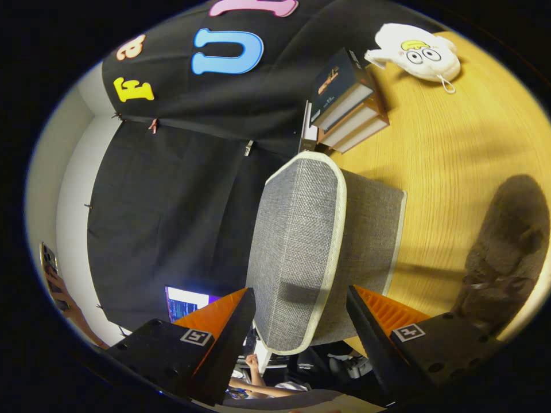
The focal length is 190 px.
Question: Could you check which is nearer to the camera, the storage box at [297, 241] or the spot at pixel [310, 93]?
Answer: The storage box at [297, 241].

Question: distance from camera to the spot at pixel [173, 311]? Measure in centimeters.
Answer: 82.4 centimeters or so.

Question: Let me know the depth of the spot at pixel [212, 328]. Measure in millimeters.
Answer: Around 78 millimeters.

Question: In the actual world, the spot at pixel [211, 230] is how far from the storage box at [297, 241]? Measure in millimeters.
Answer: My estimate is 972 millimeters.

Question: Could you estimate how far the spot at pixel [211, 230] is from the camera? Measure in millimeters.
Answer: Somewhere near 1056 millimeters.

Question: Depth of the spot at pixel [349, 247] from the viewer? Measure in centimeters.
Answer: 19.5 centimeters.

